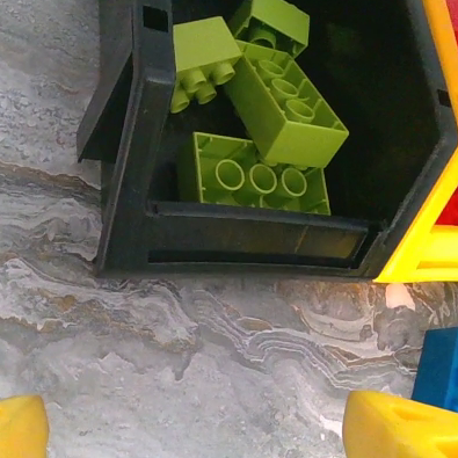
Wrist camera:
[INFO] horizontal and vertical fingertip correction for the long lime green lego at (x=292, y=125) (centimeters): right by 4 / up by 4
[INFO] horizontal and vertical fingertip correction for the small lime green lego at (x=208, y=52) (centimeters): right by 1 / up by 6
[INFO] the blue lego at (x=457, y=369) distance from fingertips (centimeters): 18
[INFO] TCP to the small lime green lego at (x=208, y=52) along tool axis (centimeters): 13
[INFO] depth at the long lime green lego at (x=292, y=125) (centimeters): 17
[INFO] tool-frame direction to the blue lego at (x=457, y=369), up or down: down
